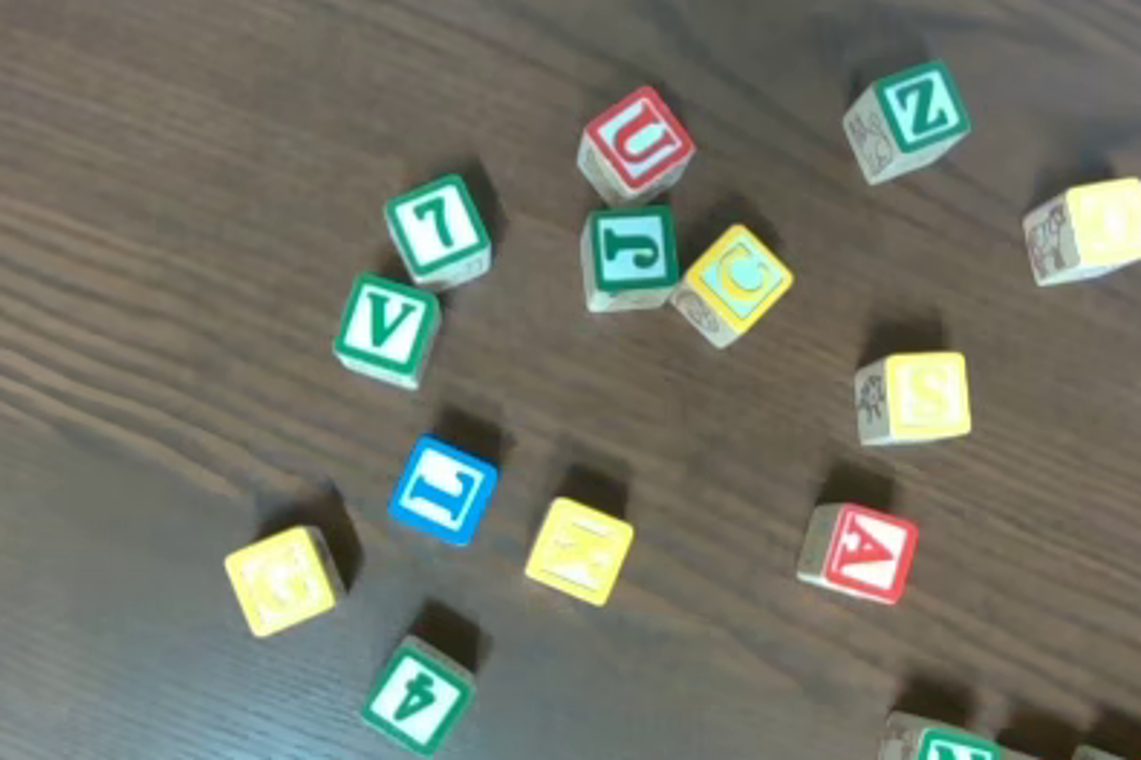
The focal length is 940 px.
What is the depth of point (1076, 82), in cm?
38.0
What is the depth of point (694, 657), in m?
0.360
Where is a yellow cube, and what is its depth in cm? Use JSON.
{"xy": [579, 553], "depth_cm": 32.9}
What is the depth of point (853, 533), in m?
0.334
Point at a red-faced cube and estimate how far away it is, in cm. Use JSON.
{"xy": [636, 143], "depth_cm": 33.8}
